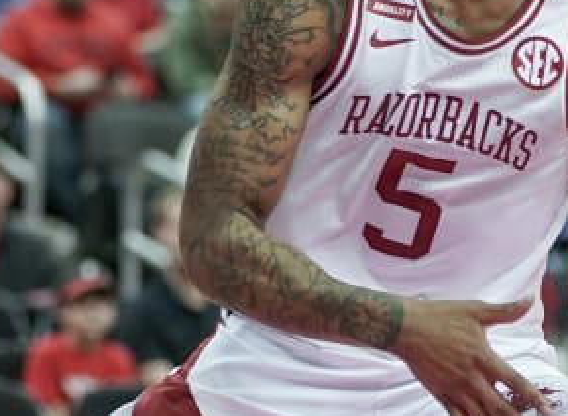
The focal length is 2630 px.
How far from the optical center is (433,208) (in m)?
5.01

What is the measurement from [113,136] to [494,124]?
22.5 feet

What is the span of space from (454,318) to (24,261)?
6485mm

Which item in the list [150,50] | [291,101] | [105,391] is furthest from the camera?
[150,50]

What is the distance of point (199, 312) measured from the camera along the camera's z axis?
33.0 feet

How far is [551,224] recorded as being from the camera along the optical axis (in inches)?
202

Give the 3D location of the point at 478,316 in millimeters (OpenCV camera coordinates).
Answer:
(332, 186, 4496)

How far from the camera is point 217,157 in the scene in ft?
16.2

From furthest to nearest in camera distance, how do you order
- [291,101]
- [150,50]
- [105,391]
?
[150,50] → [105,391] → [291,101]

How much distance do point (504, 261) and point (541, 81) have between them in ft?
1.19

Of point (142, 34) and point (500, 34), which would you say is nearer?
point (500, 34)

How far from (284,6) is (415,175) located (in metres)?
0.41

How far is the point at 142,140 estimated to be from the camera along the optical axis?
38.4 feet

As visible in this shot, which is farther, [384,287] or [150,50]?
[150,50]

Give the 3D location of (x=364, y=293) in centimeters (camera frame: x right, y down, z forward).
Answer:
(14, 15, 466)

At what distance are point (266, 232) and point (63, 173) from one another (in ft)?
23.1

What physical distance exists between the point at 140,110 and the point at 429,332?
7350 mm

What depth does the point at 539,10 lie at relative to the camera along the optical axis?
5026 mm

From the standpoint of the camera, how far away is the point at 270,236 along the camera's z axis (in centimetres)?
489

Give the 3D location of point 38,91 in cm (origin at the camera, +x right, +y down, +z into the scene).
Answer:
(-108, -51, 1149)

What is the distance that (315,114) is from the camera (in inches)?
197

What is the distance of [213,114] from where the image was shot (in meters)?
4.97
